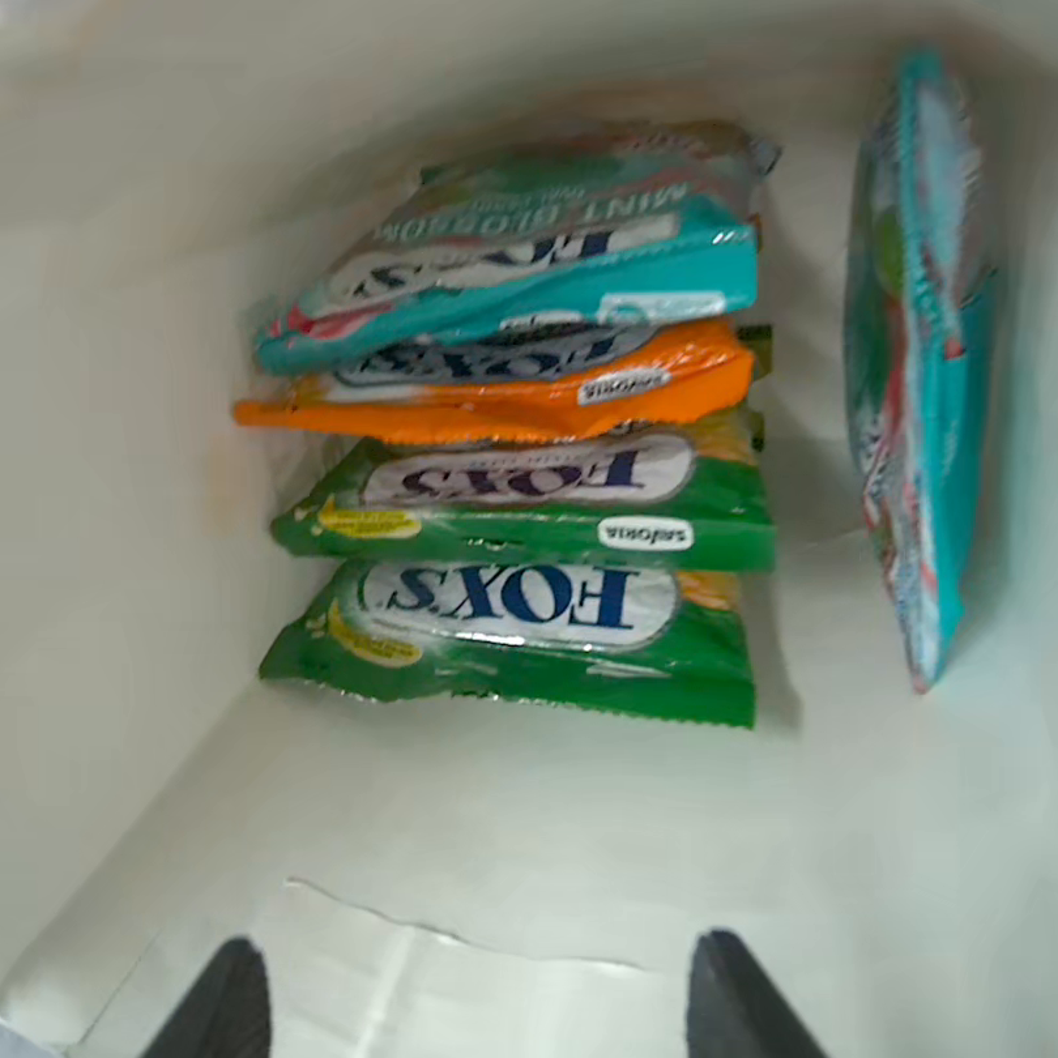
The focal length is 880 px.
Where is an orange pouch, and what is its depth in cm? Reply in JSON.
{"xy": [554, 384], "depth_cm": 22.6}
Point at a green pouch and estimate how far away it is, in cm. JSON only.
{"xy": [580, 635], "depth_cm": 24.3}
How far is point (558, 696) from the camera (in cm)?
22.9
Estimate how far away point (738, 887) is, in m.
0.188
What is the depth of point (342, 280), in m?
0.253
